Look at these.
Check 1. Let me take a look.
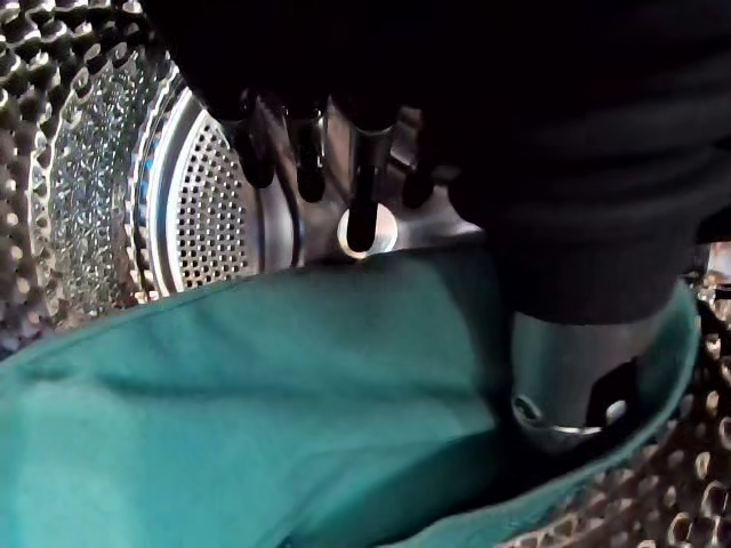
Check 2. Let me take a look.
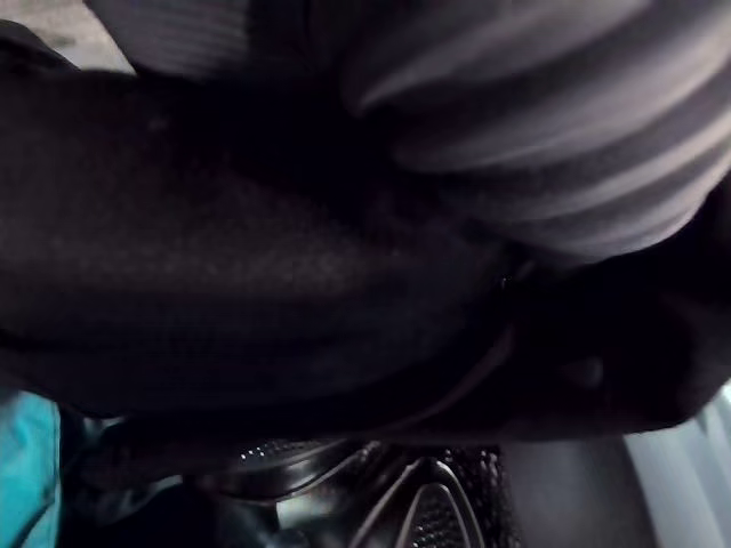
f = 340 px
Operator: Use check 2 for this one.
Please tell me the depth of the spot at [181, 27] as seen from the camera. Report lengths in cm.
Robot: Maybe 6.2cm.
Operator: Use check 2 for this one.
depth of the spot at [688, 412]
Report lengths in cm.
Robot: It's roughly 8.4cm from the lens.
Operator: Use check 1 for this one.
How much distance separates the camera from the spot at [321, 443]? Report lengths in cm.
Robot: 9.0cm or so.
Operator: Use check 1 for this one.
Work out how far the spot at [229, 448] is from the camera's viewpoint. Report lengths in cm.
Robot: Looks like 8.3cm.
